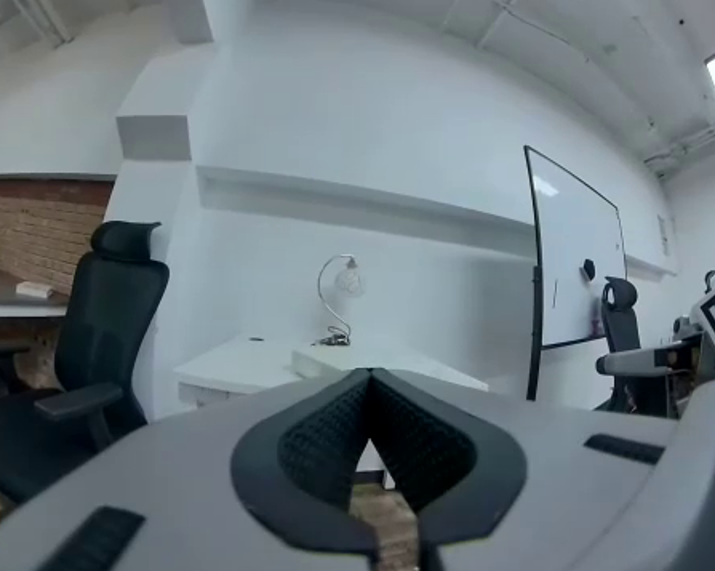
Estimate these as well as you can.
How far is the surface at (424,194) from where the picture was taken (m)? Around 1.103 m.
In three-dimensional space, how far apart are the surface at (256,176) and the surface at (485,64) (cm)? ~200.4 cm
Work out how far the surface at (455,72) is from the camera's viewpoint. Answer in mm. Depth: 1229 mm.
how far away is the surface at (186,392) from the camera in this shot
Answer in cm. Looks like 51.1 cm.
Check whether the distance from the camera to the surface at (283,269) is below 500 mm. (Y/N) N.
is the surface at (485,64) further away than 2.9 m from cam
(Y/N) N.
